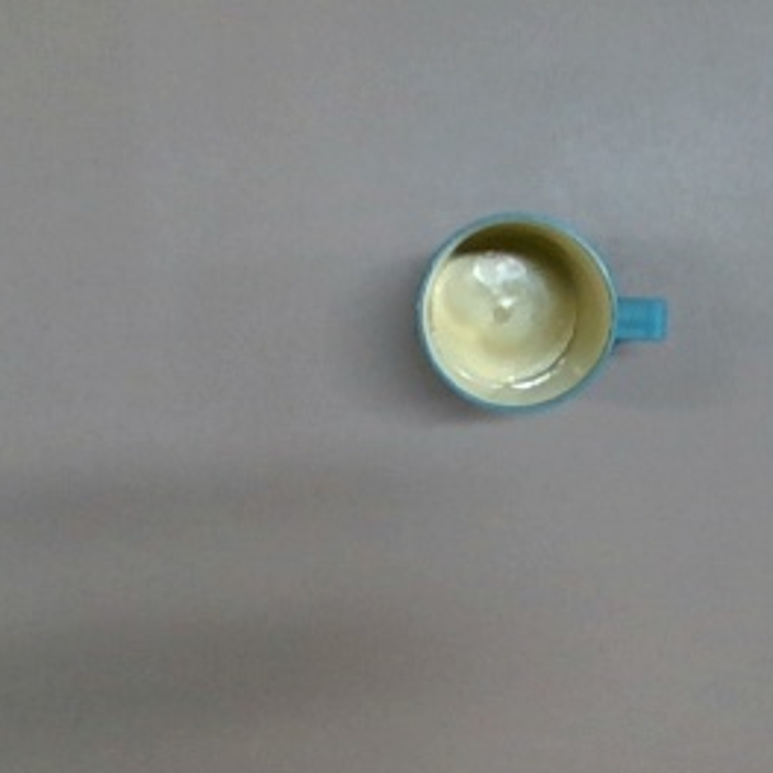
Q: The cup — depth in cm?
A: 55.7 cm
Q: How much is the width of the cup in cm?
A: 9.2 cm
